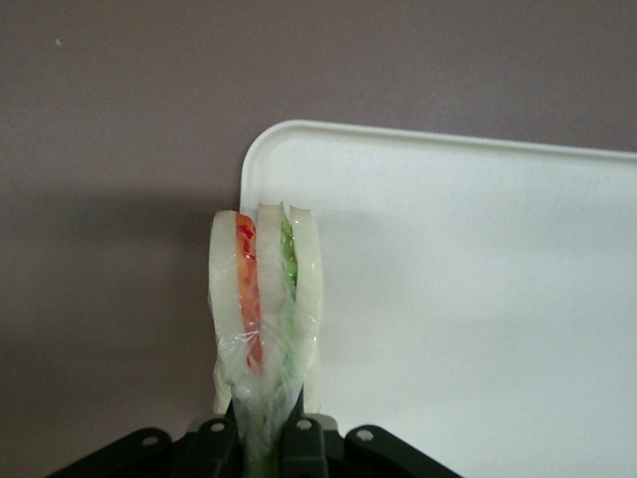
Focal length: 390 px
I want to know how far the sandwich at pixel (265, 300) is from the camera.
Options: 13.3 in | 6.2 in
6.2 in
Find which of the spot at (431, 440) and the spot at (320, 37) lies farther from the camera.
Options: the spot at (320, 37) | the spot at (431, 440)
the spot at (431, 440)
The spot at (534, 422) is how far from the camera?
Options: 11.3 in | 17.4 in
11.3 in
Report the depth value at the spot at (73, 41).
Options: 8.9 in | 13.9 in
8.9 in
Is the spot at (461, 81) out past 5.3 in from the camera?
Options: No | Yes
Yes
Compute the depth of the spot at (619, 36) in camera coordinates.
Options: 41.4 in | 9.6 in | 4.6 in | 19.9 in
9.6 in
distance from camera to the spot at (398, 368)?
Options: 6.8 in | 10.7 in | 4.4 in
10.7 in
